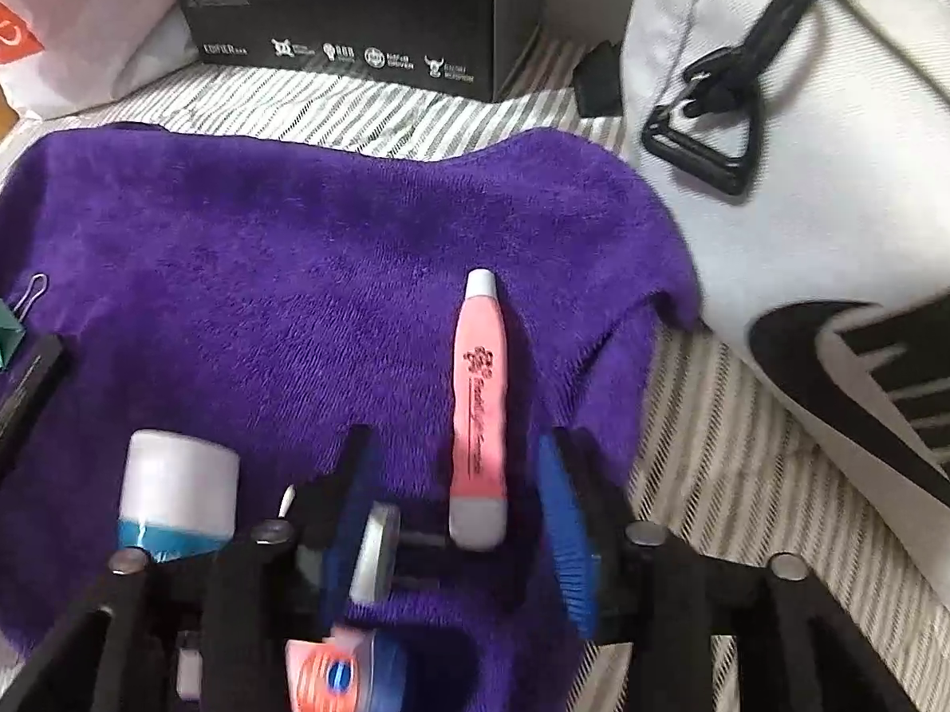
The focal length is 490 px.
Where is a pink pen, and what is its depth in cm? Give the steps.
Location: (480, 403)
Edge pixels: (453, 409), (506, 410)
Apparent span = sqrt((506 - 453)**2 + (410 - 409)**2) = 53 px
Real span ~ 1.5 cm
Distance from the camera = focal length * real span / apparent span = 490 * 1.5 / 53 = 13.9 cm
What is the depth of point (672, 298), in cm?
13.1
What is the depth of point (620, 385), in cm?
12.4
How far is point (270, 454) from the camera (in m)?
0.147
